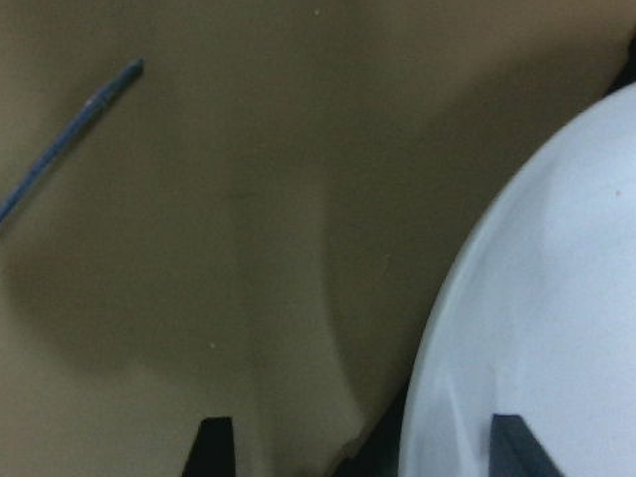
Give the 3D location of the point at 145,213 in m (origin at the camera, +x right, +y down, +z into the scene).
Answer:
(-0.048, -0.007, 0.172)

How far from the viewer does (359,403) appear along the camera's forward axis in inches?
7.84

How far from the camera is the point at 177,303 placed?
0.590 ft

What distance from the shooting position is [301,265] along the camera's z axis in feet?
0.609

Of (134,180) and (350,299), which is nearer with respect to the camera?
(134,180)

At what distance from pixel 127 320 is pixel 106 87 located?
0.065 m

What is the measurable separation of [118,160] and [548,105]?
0.427 ft

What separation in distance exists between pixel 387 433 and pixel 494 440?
4.9 centimetres

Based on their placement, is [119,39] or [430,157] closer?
[119,39]

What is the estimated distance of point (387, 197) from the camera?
0.615ft

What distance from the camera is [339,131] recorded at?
0.180 m

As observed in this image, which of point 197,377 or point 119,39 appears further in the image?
point 197,377

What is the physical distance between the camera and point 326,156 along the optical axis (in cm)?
18.1

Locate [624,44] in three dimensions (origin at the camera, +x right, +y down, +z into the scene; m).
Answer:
(0.097, -0.061, 0.196)

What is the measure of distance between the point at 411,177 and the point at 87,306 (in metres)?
0.101

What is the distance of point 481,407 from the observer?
170 millimetres

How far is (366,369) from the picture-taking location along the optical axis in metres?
0.197

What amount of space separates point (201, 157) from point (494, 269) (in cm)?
8.5

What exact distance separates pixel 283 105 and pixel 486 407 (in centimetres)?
10.1

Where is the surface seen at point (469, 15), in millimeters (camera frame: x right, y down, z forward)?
(45, -66, 182)

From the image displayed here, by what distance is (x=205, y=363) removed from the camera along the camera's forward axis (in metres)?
0.185
